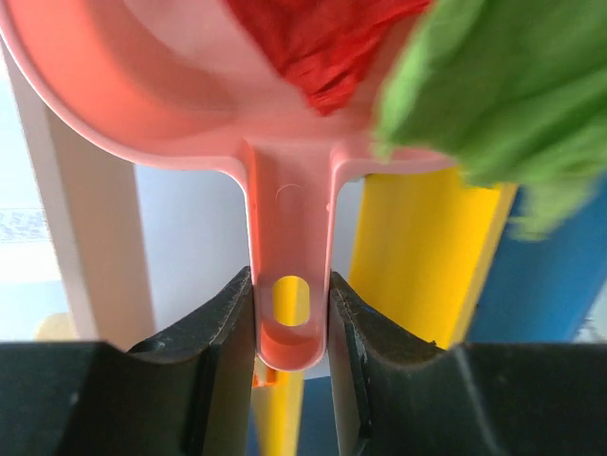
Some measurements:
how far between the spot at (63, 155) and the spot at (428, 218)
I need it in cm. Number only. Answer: 26.6
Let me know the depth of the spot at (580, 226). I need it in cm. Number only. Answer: 32.1
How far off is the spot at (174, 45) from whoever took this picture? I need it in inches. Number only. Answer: 4.8
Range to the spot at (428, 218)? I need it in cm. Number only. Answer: 31.7
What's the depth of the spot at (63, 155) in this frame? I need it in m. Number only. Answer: 0.171
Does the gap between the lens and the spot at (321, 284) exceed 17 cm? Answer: no
